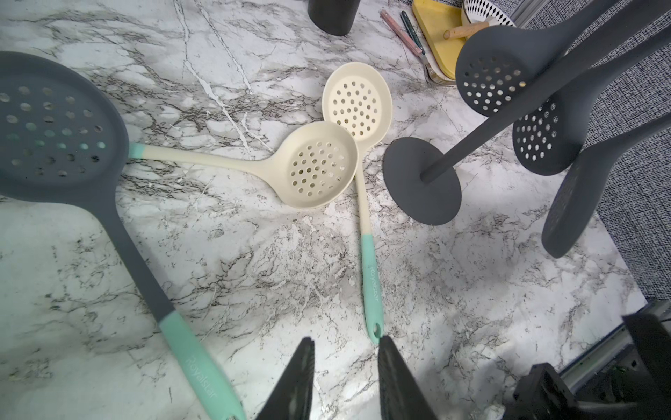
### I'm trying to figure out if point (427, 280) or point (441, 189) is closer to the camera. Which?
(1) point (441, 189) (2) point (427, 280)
(2) point (427, 280)

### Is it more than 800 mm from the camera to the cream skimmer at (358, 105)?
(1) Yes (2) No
(2) No

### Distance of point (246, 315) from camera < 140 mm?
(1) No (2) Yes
(1) No

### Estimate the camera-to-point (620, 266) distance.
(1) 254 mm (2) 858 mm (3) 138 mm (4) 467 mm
(4) 467 mm

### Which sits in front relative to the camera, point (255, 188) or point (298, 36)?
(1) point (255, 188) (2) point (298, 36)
(1) point (255, 188)

